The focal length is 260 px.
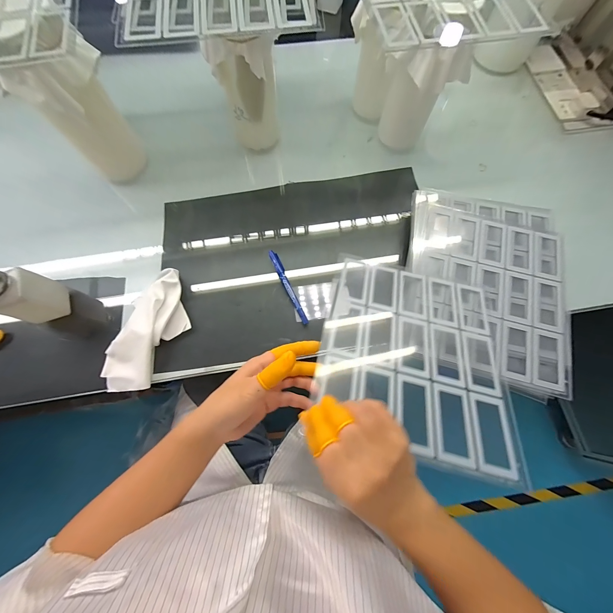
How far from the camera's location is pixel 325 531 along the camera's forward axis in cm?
24.0

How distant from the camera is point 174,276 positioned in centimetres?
43.2

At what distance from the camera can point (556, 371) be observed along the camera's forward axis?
370mm

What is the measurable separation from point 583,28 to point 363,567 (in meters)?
1.18

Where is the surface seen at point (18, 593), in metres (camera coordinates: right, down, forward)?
(-0.220, 0.220, 0.201)

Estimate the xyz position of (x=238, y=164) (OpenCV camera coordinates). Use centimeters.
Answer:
(-17.8, -37.2, 68.7)

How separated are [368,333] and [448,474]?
2.221 ft

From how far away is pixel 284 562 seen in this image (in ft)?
0.69

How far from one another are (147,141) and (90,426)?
148.3 cm

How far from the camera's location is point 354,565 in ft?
0.69

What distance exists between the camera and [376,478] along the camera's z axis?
201 millimetres

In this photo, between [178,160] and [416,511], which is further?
[178,160]

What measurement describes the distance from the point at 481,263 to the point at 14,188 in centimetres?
129.7

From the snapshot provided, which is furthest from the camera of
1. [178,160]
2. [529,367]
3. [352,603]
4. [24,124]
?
[24,124]

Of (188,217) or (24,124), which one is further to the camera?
(24,124)

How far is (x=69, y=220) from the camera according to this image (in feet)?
3.44

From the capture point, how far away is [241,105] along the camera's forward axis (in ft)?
1.53

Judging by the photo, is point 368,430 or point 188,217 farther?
point 188,217

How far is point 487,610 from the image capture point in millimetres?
225

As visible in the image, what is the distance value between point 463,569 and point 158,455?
312 mm

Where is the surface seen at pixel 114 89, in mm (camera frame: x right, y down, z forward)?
(-317, -360, 434)

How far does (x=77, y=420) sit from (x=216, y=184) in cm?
142.8

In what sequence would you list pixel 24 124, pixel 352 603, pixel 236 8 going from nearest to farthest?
pixel 352 603
pixel 236 8
pixel 24 124
